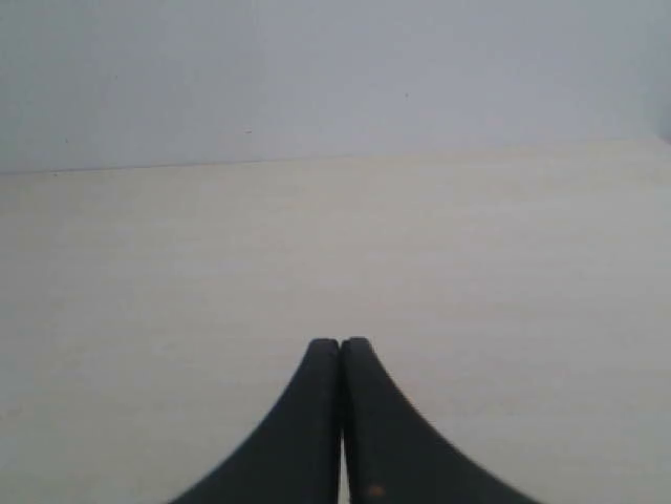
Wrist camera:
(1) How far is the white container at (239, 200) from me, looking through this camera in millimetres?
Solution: No white container in view
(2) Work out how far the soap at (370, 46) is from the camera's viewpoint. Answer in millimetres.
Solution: Not visible
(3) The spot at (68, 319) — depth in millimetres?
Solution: 451
